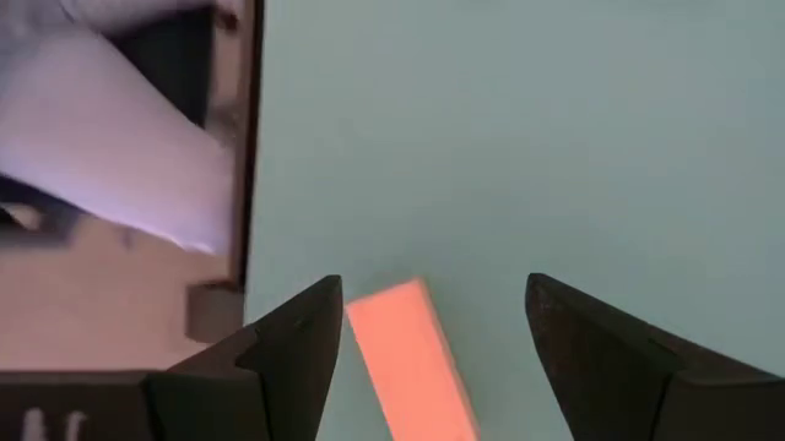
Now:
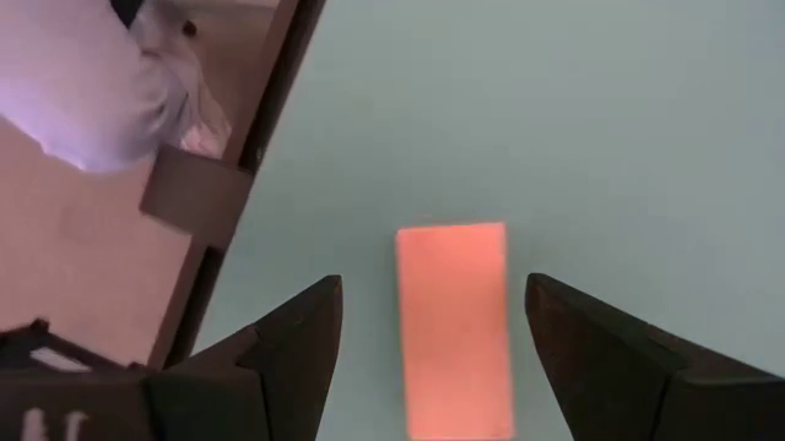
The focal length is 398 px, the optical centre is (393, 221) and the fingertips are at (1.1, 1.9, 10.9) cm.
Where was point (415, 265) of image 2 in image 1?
[363, 326]
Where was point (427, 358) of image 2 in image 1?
[393, 388]
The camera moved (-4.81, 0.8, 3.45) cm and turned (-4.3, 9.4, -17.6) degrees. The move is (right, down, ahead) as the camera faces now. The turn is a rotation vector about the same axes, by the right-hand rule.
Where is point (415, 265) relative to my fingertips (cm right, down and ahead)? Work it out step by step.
Match in image 1: (363, 326)
Lens distortion: small
Corrected for the turn = (363, 326) rotated by (4.3, -9.4, 17.6) degrees = (271, 274)
Disparity in x = 271 − 415 = -144 px
Pixels from centre = 271 − 393 = -122 px
Depth = (focal length × move right − pixels from centre × move ahead) / disparity = (398 × (-4.81) − (-122) × 3.45) / (-144) = (-1914.38 − (-420.9)) / (-144) = -1493.48 / (-144) = 10.4 cm
Right of the camera = (x − centre x) × depth / focal length = (415 − 393) × 10.4 / 398 = 0.6 cm
Down from the camera = (y − centre y) × depth / focal length = (265 − 221) × 10.4 / 398 = 1.1 cm
From the fingertips = (right, down, depth) − fingertips = (0.6, 1.1, 10.4) − (1.1, 1.9, 10.9) = (-0.5, -0.8, -0.5) cm
If I closed now, would that point be between the fingertips? yes
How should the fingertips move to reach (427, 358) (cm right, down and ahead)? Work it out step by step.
Match in image 1: (393, 388)
Lens distortion: small
Corrected for the turn = (393, 388) rotated by (4.3, -9.4, 17.6) degrees = (283, 340)
Disparity in x = 283 − 427 = -144 px
Pixels from centre = 283 − 393 = -110 px
Depth = (focal length × move right − pixels from centre × move ahead) / disparity = (398 × (-4.81) − (-110) × 3.45) / (-144) = (-1914.38 − (-379.5)) / (-144) = -1534.88 / (-144) = 10.7 cm
Right of the camera = (x − centre x) × depth / focal length = (427 − 393) × 10.7 / 398 = 0.9 cm
Down from the camera = (y − centre y) × depth / focal length = (358 − 221) × 10.7 / 398 = 3.7 cm
From the fingertips = (right, down, depth) − fingertips = (0.9, 3.7, 10.7) − (1.1, 1.9, 10.9) = (-0.2, 1.8, -0.2) cm
If I closed now, would that point be between the fingertips? maybe
